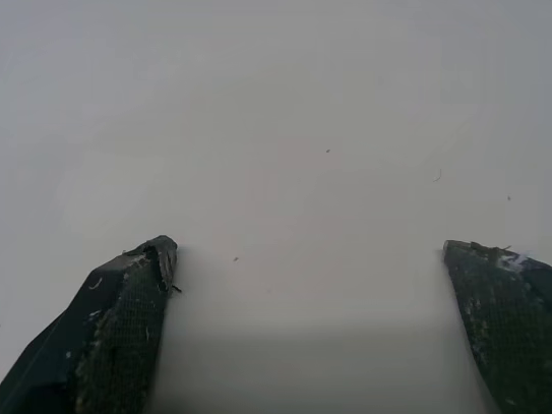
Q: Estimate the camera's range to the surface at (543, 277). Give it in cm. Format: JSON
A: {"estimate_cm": 7.1}
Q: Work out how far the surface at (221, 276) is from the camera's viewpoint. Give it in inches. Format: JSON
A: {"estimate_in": 4.1}
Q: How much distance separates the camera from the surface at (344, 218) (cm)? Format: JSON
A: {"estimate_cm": 11.1}
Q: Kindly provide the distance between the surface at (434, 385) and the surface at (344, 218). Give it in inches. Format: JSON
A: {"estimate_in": 1.8}
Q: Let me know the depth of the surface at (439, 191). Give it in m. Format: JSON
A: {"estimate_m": 0.115}
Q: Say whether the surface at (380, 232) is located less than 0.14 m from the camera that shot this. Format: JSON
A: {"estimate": true}
